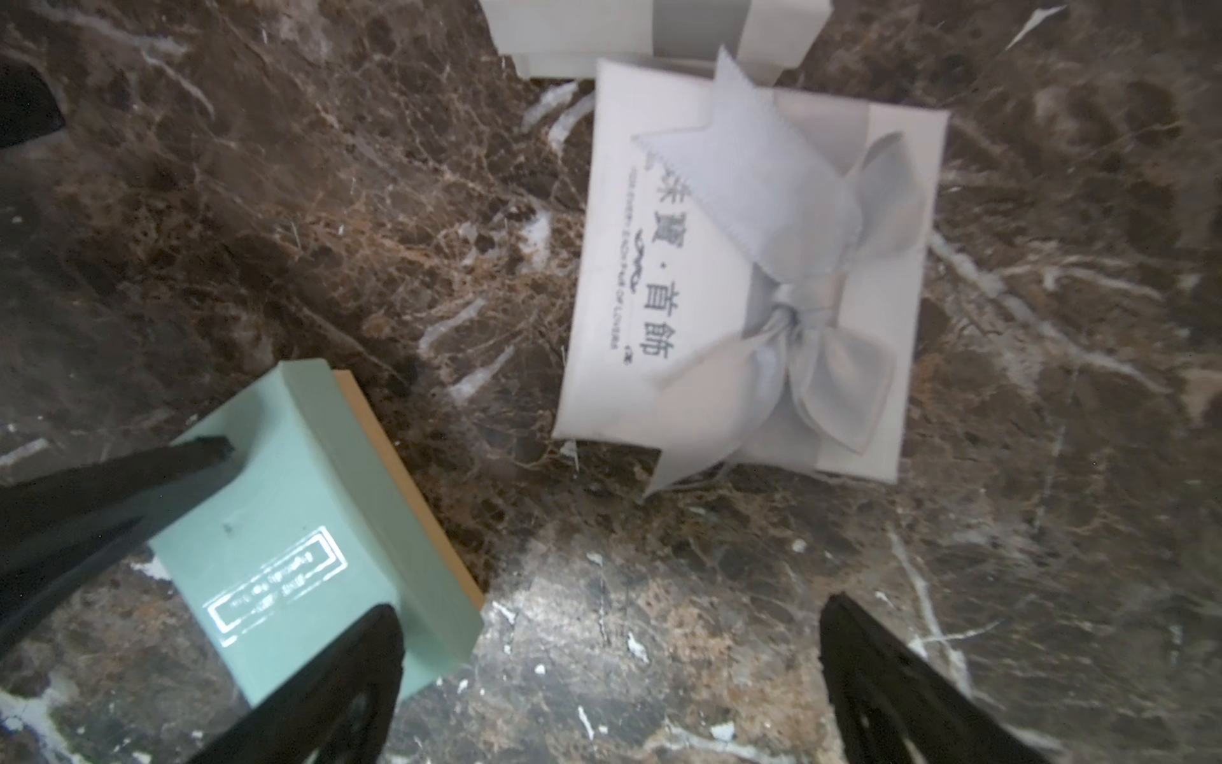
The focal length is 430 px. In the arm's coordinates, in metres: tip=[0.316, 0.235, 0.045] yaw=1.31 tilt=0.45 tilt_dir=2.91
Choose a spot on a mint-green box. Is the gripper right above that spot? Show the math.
Mint-green box: at (316, 530)
Spot straight below the gripper: (613, 559)
Gap right in the picture ≈ -0.066 m
Gap up in the picture ≈ 0.019 m
Picture right, in the arm's axes = (cos(yaw), sin(yaw)) = (cos(1.31), sin(1.31)) = (0.258, 0.966)
Picture up, in the arm's axes = (-sin(yaw), cos(yaw)) = (-0.966, 0.258)
Move = gap right × picture right + gap up × picture up = -0.066 × (0.258, 0.966) + 0.019 × (-0.966, 0.258) = (-0.035, -0.059) m
Goal = tip + move = (0.316, 0.235) + (-0.035, -0.059) = (0.281, 0.176) m
Length of the move = √((-0.035)² + (-0.059)²) = 0.069 m
Lined up (within 0.02 m)? 0.069 ≥ 0.02, so no
